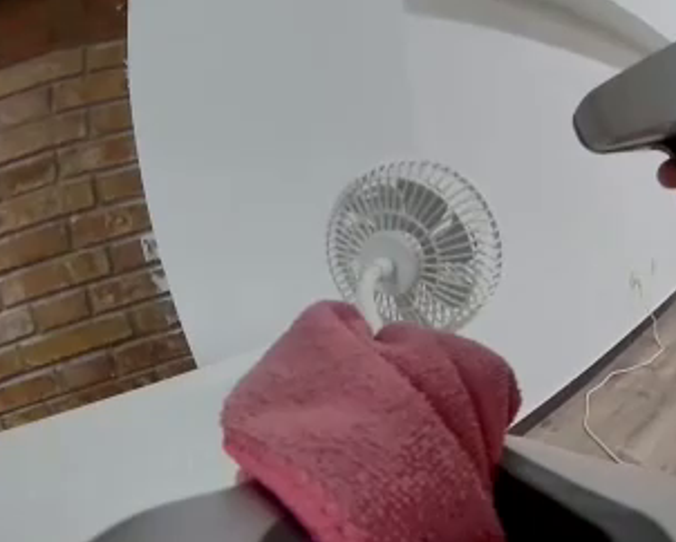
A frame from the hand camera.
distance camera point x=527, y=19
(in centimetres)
About 74.5 cm.
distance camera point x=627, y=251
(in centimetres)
About 106.8 cm.
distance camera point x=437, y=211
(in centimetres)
About 21.7 cm.
